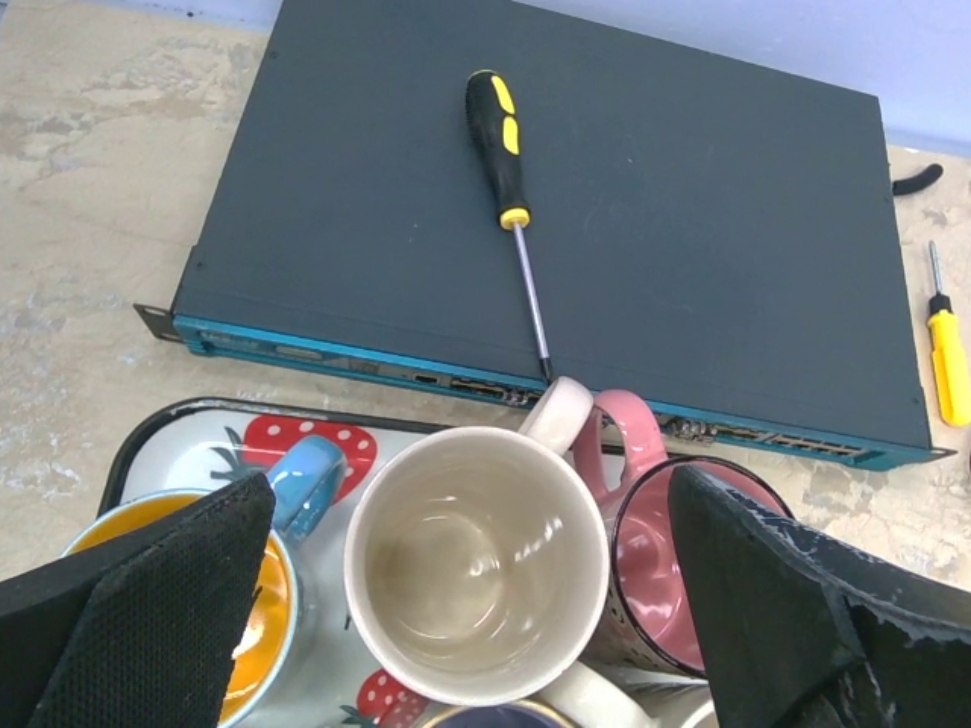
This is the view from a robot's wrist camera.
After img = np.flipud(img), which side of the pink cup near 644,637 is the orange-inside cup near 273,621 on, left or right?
left

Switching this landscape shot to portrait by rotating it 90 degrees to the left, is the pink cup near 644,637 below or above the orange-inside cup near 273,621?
above

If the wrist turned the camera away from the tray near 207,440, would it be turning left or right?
right

